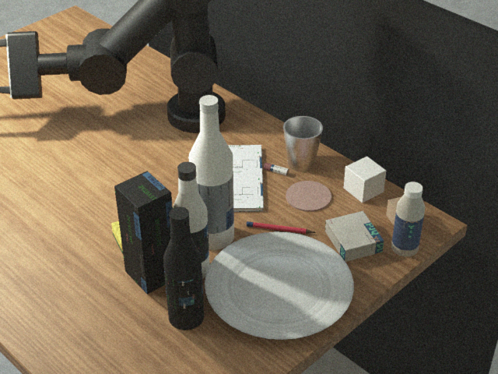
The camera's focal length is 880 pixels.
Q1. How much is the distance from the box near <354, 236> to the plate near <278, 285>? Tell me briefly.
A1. 0.6 feet

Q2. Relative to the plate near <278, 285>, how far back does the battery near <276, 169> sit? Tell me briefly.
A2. By about 0.8 feet.

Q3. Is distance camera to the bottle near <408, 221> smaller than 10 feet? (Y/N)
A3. Y.

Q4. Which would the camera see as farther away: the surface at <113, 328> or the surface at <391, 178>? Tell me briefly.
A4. The surface at <391, 178> is more distant.

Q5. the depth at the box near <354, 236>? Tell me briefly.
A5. Approximately 5.2 feet.

